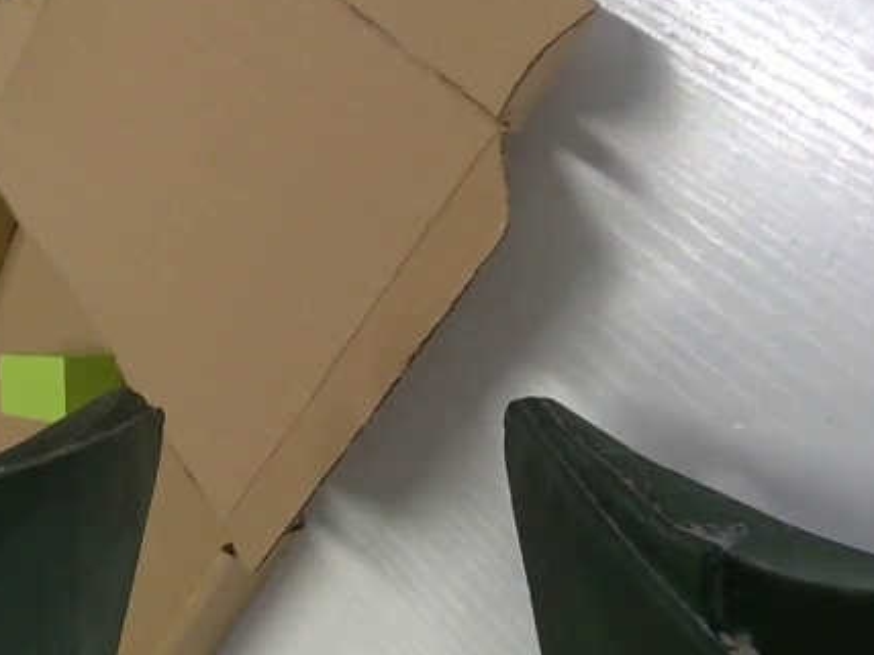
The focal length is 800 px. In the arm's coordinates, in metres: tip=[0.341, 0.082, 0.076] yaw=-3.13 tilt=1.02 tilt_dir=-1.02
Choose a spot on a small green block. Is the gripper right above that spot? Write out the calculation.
Small green block: at (41, 386)
Going straight down, the gripper lands at: (500, 374)
Gap right in the picture ≈ -0.177 m
Gap up in the picture ≈ -0.018 m
Picture right, in the arm's axes = (cos(yaw), sin(yaw)) = (cos(-3.13), sin(-3.13)) = (-1.000, -0.012)
Picture up, in the arm's axes = (-sin(yaw), cos(yaw)) = (0.012, -1.000)
Move = gap right × picture right + gap up × picture up = -0.177 × (-1.000, -0.012) + (-0.018) × (0.012, -1.000) = (0.177, 0.020) m
New position = tip + move = (0.341, 0.082) + (0.177, 0.020) = (0.518, 0.102) m
Distance to move = √(0.177² + 0.020²) = 0.178 m
Lined up (within 0.02 m)? 0.178 ≥ 0.02, so no
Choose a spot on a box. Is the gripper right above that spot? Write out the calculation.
Box: at (250, 78)
Going straight down, the gripper lands at: (500, 374)
Gap right in the picture ≈ -0.061 m
Gap up in the picture ≈ 0.077 m
Picture right, in the arm's axes = (cos(yaw), sin(yaw)) = (cos(-3.13), sin(-3.13)) = (-1.000, -0.012)
Picture up, in the arm's axes = (-sin(yaw), cos(yaw)) = (0.012, -1.000)
Move = gap right × picture right + gap up × picture up = -0.061 × (-1.000, -0.012) + 0.077 × (0.012, -1.000) = (0.062, -0.076) m
New position = tip + move = (0.341, 0.082) + (0.062, -0.076) = (0.403, 0.006) m
Distance to move = √(0.062² + (-0.076)²) = 0.098 m
Lined up (within 0.02 m)? 0.098 ≥ 0.02, so no
